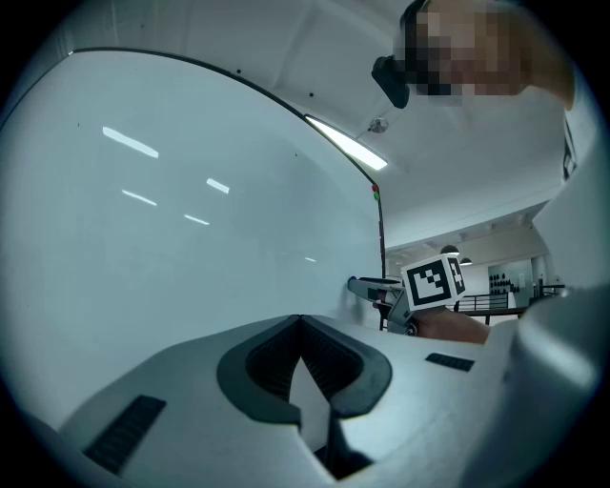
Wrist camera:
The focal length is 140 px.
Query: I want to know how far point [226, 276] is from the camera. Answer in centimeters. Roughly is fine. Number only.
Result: 16
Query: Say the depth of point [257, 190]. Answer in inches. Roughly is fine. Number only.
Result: 8
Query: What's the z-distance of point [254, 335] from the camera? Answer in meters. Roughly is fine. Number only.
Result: 0.07
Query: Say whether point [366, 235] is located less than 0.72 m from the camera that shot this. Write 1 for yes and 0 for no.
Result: 1
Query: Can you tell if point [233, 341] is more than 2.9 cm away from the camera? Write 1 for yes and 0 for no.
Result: 1
